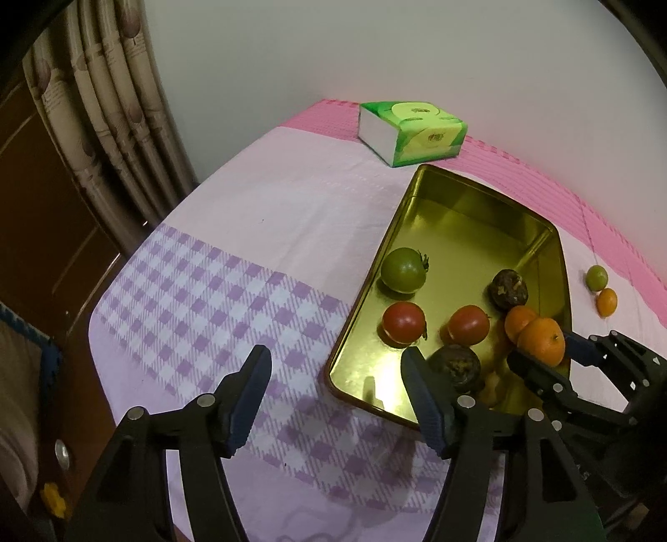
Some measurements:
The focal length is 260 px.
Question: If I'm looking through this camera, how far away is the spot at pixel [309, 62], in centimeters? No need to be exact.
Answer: The camera is 39 cm from the spot at pixel [309, 62].

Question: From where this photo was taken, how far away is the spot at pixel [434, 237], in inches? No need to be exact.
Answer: The spot at pixel [434, 237] sits about 10 in away.

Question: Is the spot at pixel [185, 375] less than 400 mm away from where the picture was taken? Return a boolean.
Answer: True

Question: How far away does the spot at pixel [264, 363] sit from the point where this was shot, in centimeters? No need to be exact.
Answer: The spot at pixel [264, 363] sits about 11 cm away.

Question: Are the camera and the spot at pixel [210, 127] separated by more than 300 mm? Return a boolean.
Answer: True

